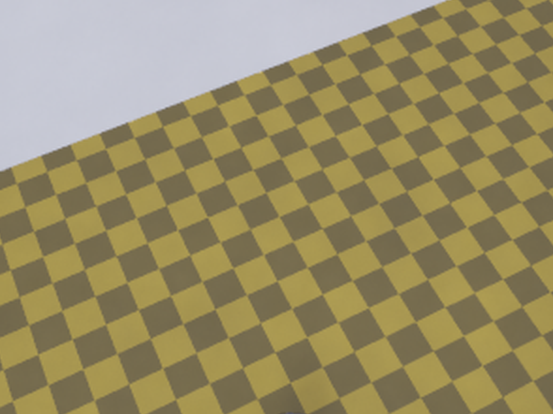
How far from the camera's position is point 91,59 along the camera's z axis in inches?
68.59

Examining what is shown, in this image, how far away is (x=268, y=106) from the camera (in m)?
0.420

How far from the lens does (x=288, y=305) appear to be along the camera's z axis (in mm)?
355

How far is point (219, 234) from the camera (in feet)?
1.242

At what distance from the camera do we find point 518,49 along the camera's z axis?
0.431m

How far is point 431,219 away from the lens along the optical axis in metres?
0.375

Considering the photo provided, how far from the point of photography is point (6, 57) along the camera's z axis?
176.1 centimetres
